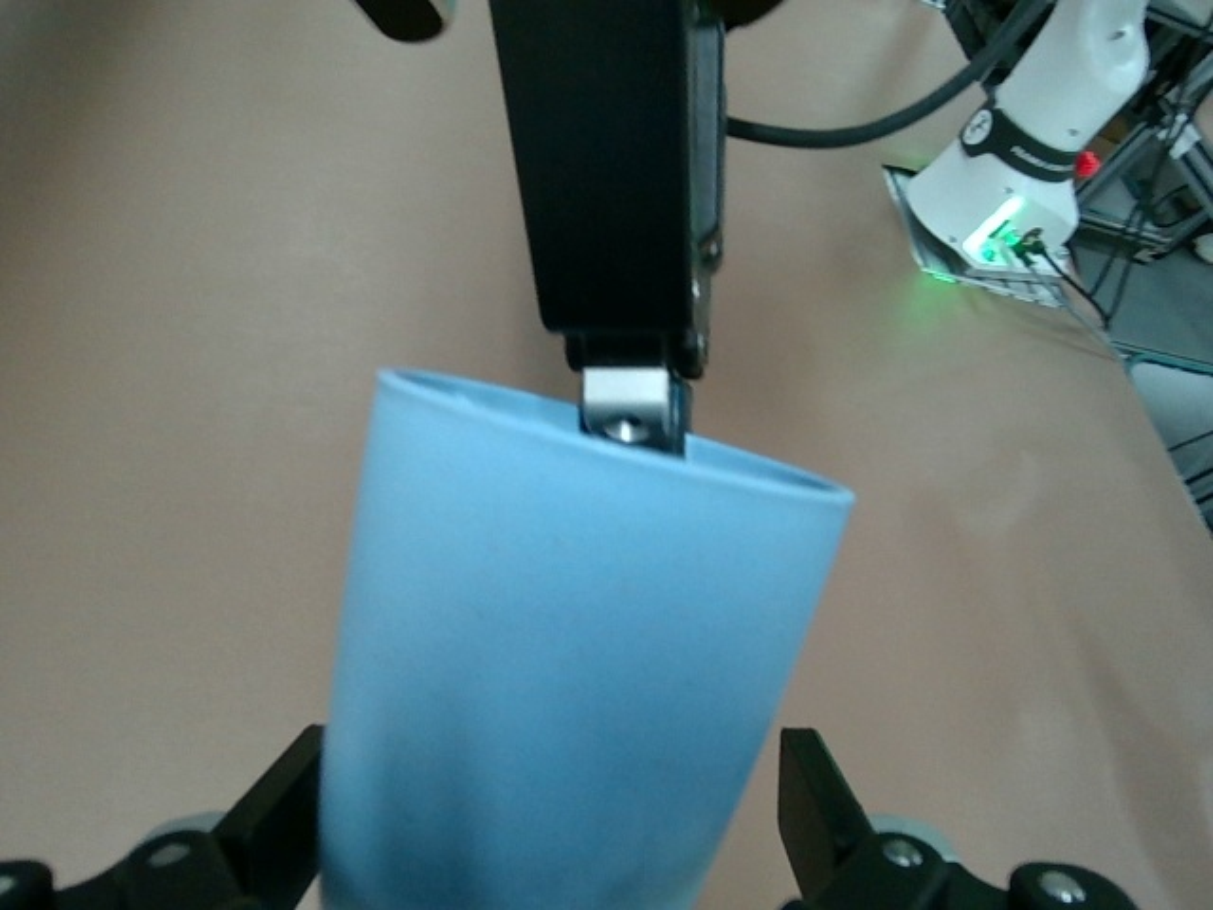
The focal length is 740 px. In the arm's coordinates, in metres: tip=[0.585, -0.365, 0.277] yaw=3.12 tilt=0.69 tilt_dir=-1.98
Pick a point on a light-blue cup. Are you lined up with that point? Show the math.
Light-blue cup: at (579, 611)
Spot straight below the gripper: (566, 741)
Offset right in the image ≈ -0.014 m
Offset up in the image ≈ 0.007 m
Image right, in the arm's axes = (cos(yaw), sin(yaw)) = (cos(3.12), sin(3.12)) = (-1.000, 0.022)
Image up, in the arm's axes = (-sin(yaw), cos(yaw)) = (-0.022, -1.000)
Move = offset right × image right + offset up × image up = -0.014 × (-1.000, 0.022) + 0.007 × (-0.022, -1.000) = (0.014, -0.007) m
Target = tip + move = (0.585, -0.365) + (0.014, -0.007) = (0.599, -0.372) m
Distance to move = √(0.014² + (-0.007)²) = 0.016 m
Lined up (within 0.02 m)? 0.016 < 0.02, so yes
